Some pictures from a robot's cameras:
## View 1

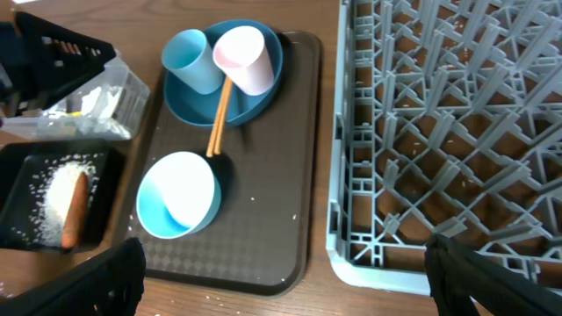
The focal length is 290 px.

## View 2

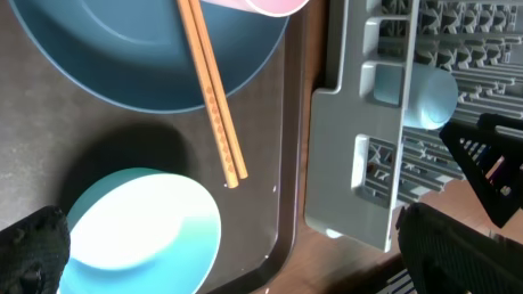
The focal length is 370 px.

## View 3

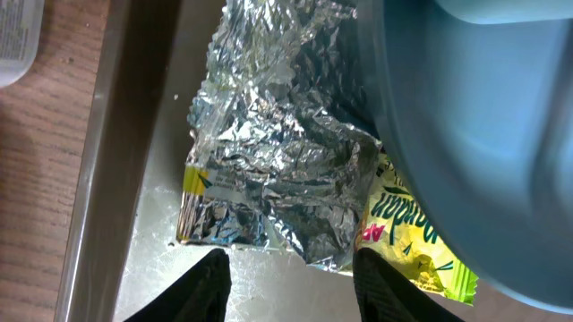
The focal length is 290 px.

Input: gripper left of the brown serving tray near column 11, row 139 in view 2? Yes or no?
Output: no
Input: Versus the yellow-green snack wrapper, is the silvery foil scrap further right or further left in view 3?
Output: left
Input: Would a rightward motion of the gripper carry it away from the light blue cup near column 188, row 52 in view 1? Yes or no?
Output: yes
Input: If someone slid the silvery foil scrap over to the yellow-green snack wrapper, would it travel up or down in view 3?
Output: down
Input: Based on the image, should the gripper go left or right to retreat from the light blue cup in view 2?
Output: right
